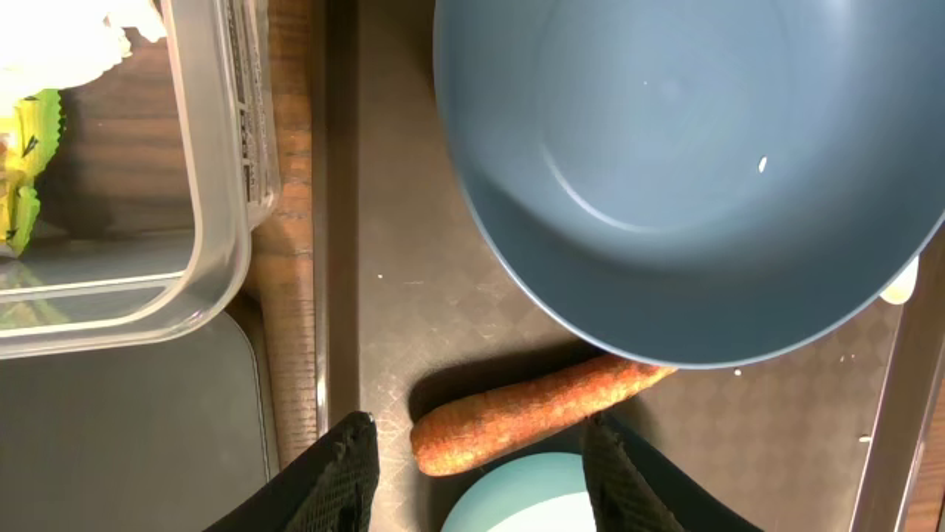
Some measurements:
Distance of the carrot at 483,426 from the gripper fingertips?
Answer: 9.2 cm.
